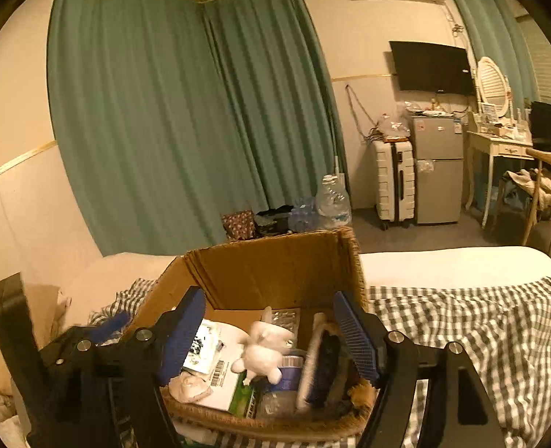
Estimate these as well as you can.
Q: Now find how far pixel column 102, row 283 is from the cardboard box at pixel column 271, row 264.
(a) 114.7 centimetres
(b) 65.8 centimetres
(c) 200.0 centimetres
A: (b)
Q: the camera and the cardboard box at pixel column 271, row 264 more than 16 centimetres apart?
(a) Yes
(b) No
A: (a)
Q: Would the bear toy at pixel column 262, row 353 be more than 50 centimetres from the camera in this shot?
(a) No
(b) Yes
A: (a)
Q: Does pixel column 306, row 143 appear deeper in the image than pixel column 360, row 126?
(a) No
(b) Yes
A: (b)
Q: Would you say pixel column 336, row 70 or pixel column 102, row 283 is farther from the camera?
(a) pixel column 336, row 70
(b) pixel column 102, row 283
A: (a)
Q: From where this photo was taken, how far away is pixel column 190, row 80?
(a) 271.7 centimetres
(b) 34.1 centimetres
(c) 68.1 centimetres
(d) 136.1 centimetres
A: (d)
